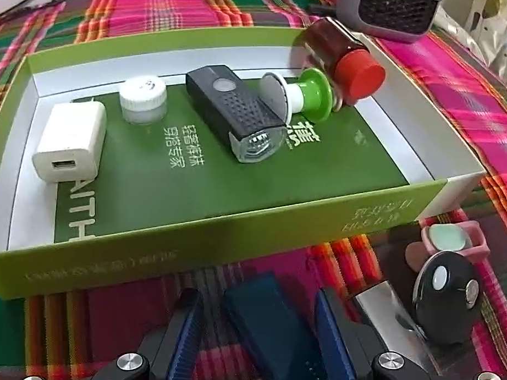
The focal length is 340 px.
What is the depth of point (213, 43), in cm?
20.1
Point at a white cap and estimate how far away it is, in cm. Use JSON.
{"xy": [143, 99], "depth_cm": 16.5}
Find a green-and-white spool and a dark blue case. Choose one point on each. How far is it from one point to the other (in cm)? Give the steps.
Green-and-white spool: pixel (302, 99), depth ≈ 17.7 cm
Dark blue case: pixel (277, 350), depth ≈ 11.1 cm
Difference in the image plane ≈ 11.0 cm
Depth difference = 17.7 - 11.1 = 6.6 cm
Distance = sqrt(difference in the image plane^2 + depth difference^2) = sqrt(11.0^2 + 6.6^2) = 12.8 cm
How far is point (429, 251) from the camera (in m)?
0.133
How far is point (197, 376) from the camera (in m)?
0.112
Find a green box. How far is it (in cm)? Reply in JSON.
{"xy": [203, 242], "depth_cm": 11.7}
